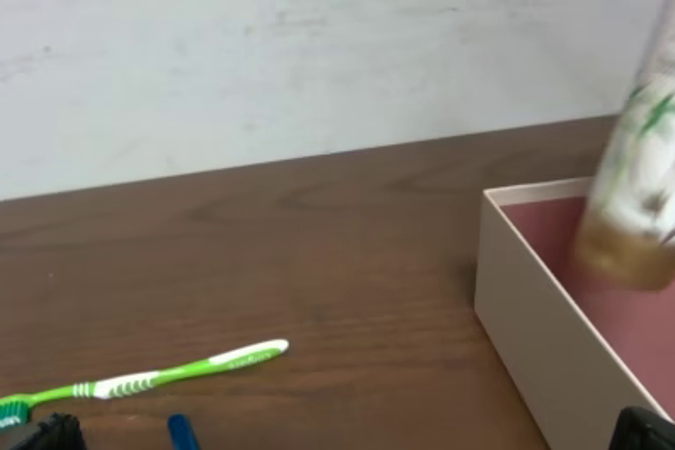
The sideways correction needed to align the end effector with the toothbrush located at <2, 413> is nineteen centimetres to the left.
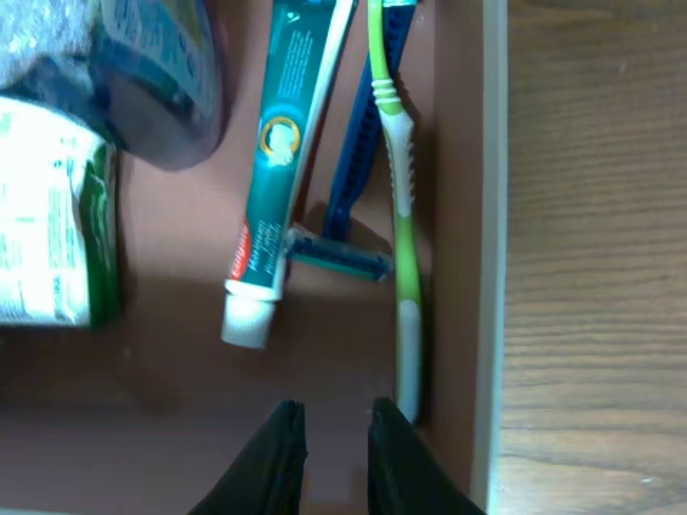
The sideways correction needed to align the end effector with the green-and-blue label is one centimetre to the left.
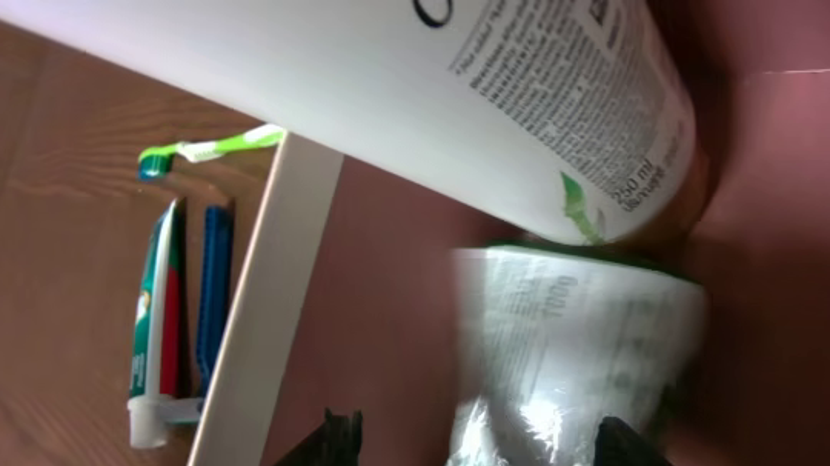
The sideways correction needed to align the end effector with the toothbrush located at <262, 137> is eleven centimetres to the left.
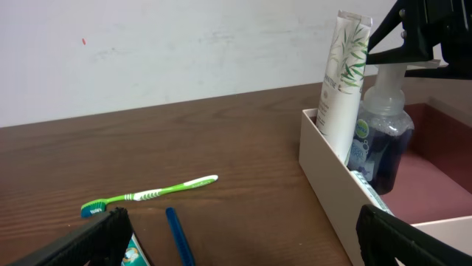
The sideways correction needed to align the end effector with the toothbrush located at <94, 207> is nineteen centimetres to the left.
